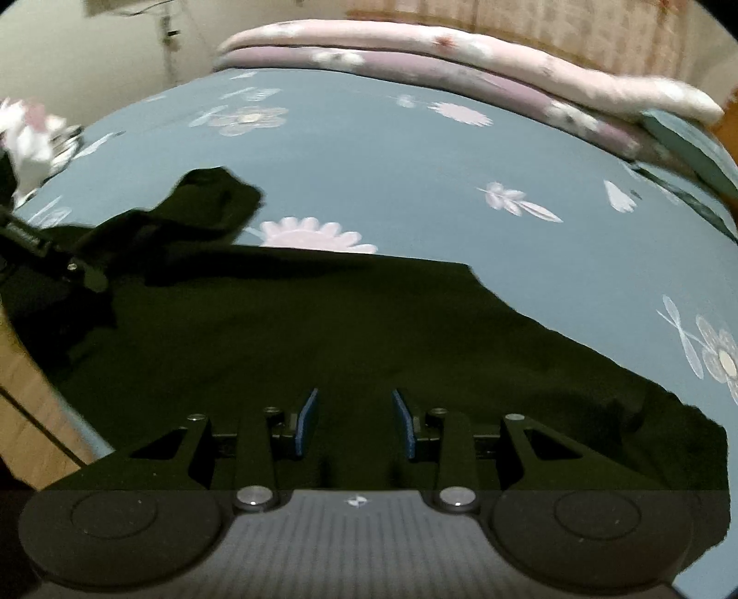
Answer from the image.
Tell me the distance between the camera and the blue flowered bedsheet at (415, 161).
Approximately 477 millimetres
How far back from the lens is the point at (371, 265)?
Approximately 309 millimetres
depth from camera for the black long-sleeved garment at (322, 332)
Approximately 269 millimetres
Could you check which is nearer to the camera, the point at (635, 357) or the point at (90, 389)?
The point at (90, 389)
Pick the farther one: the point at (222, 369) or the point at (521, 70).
The point at (521, 70)
